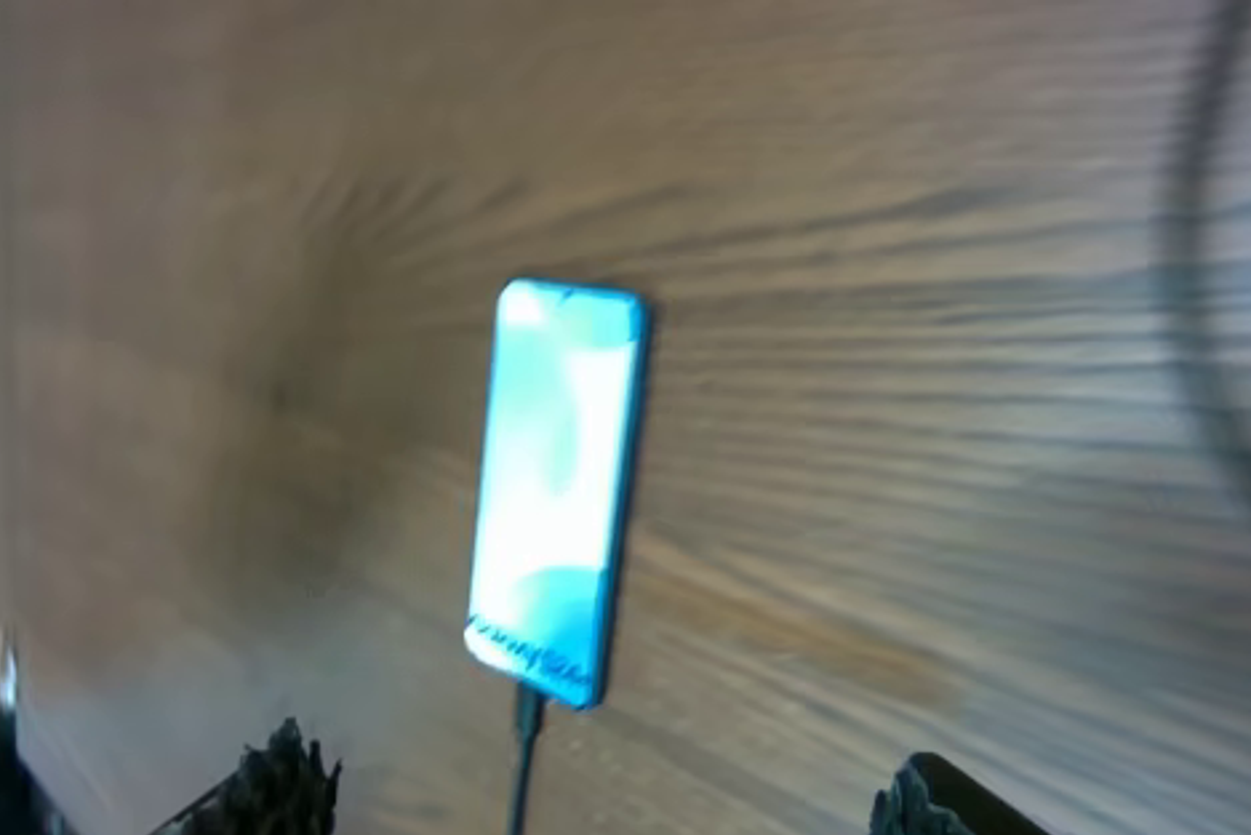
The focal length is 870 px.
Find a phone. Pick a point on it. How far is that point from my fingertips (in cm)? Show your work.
Where the fingertips would meet: pixel (626, 794), depth ≈ 9.5 cm
Phone: pixel (566, 324), depth ≈ 32.2 cm
Forward = object depth − fingertip depth = 32.2 − 9.5 = 22.7 cm
Right of the fingertips ≈ -2.2 cm
Down from the fingertips ≈ -9.1 cm
Distance = √(forward² + right² + down²) = √(22.7² + (-2.2)² + (-9.1)²) = 24.6 cm
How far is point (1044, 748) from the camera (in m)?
0.231
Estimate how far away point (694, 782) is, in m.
0.308
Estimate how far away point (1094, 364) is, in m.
0.217
